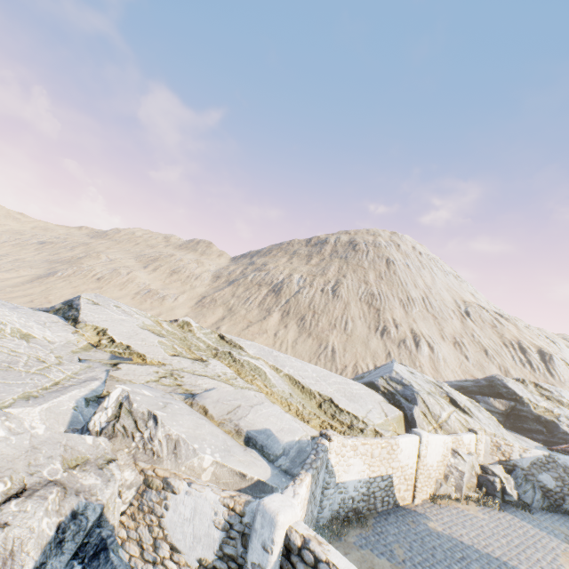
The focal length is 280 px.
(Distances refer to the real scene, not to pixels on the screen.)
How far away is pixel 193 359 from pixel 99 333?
453 cm

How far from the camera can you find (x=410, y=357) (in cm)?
4825

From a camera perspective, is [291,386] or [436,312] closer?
[291,386]

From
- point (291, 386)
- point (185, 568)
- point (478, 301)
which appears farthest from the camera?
point (478, 301)

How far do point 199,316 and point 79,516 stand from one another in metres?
55.8

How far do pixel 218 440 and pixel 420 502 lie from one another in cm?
1199

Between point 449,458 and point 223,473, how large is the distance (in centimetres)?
1456

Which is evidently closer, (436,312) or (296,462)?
(296,462)

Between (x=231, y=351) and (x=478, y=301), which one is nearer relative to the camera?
(x=231, y=351)

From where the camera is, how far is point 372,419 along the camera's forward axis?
16.6 meters

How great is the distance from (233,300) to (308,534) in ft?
204

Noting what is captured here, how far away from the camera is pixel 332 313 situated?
193 feet

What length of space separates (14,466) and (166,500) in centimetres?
303

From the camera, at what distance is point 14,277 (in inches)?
2672

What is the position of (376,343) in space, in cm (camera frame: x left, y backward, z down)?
(-1664, -5144, 1069)

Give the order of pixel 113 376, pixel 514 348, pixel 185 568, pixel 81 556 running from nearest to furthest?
1. pixel 81 556
2. pixel 185 568
3. pixel 113 376
4. pixel 514 348

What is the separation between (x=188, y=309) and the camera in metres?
63.3

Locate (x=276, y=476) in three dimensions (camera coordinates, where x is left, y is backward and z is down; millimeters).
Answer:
(227, -8539, 5777)

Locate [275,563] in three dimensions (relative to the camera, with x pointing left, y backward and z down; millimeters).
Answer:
(176, -5352, 5243)

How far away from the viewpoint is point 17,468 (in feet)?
16.4

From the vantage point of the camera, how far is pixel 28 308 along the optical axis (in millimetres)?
15188

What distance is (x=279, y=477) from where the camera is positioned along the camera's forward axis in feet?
28.2

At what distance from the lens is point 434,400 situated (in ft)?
65.4
